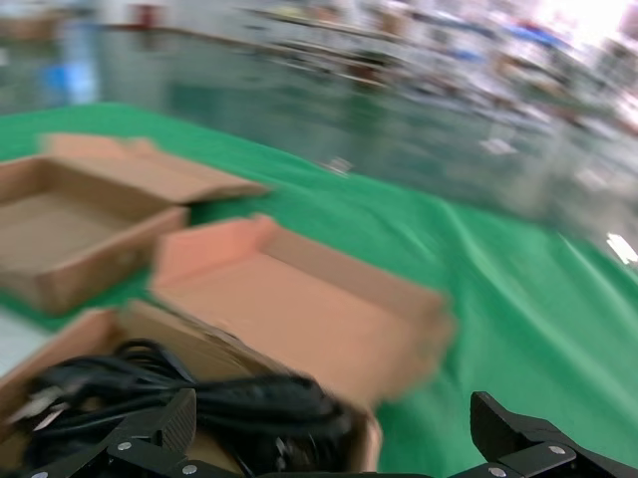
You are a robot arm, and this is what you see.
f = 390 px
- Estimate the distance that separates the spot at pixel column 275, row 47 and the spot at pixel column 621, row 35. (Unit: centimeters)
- 361.5 centimeters
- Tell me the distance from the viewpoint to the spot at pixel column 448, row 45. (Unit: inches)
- 160.3 inches
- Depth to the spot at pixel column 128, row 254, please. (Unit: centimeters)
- 41.2 centimeters
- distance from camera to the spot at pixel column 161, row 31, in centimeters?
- 575.3 centimeters
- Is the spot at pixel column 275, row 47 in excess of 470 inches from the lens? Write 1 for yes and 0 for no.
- 0
